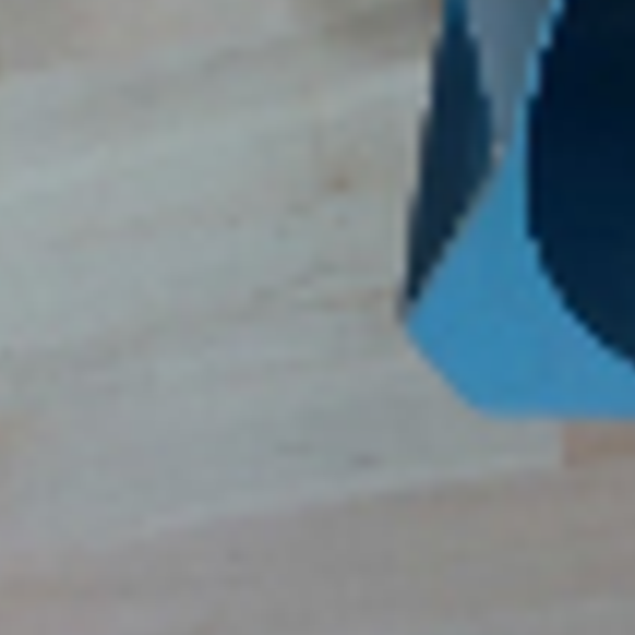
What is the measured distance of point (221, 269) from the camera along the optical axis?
0.38 m

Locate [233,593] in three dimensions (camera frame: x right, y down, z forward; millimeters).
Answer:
(-24, 58, 426)

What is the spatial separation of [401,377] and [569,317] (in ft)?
0.42

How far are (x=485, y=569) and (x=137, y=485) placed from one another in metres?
0.10

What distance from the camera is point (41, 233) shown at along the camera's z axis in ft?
1.23

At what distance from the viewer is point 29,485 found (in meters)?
0.41

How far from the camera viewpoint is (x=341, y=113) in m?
0.36

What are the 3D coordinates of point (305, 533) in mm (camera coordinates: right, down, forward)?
(-3, 45, 418)

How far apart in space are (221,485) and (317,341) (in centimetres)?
4.4

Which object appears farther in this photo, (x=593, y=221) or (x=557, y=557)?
(x=557, y=557)

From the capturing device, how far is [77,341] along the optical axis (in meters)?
0.39

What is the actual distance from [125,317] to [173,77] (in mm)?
54

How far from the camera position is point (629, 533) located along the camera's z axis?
0.42 m

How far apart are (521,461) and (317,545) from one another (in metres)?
0.06

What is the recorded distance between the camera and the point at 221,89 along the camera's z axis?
36.1 cm

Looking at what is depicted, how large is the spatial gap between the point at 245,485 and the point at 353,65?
100 mm

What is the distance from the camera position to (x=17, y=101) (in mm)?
359

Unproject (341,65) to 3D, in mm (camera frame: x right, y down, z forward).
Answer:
(6, -46, 359)

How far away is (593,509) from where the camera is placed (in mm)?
419

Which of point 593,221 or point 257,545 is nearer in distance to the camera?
point 593,221
